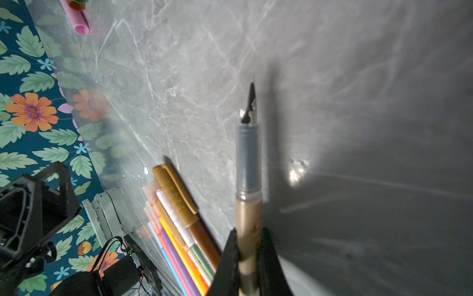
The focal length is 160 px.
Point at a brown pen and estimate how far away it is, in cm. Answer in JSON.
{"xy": [176, 192], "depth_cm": 14.0}
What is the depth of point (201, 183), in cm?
12.4
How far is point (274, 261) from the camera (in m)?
0.069
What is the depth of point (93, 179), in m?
0.577
